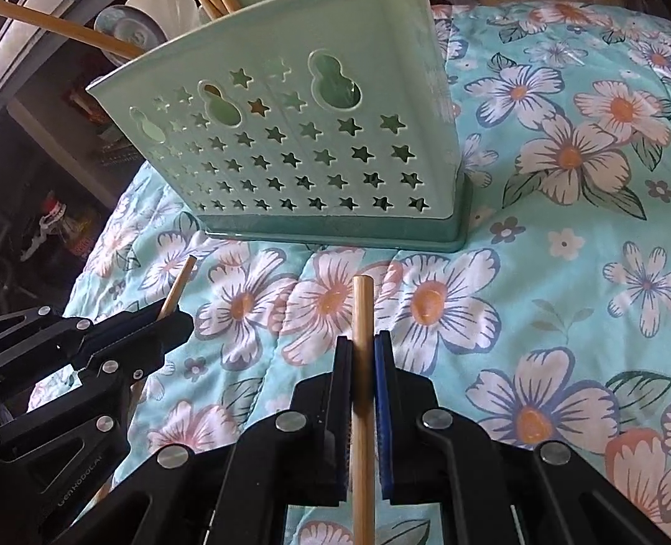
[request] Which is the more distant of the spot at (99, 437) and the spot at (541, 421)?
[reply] spot at (541, 421)
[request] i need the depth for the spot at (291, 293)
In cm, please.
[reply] 21.3
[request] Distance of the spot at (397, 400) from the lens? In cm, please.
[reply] 8.8
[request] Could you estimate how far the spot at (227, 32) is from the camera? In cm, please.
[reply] 11.7
